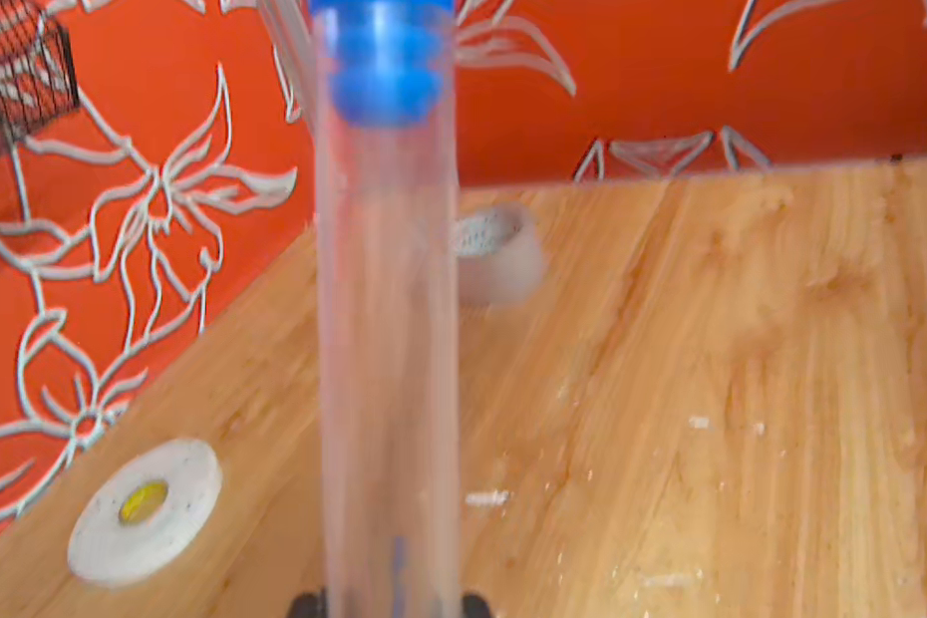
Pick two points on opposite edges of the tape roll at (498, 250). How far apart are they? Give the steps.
Physical size ≈ 9.3 cm
Opposite edges: (495, 206), (504, 304)
Apparent size = √((504 - 495)² + (304 - 206)²) = 98 px
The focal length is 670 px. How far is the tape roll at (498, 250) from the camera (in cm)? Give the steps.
Distance from the camera = focal length × physical size / apparent size = 670 × 9.3 / 98 = 63.6 cm
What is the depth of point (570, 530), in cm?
38.9
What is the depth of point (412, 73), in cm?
7.3
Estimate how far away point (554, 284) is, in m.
0.59
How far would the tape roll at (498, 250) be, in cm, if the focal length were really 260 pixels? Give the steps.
Distance from the camera = focal length × physical size / apparent size = 260 × 9.3 / 98 = 24.7 cm
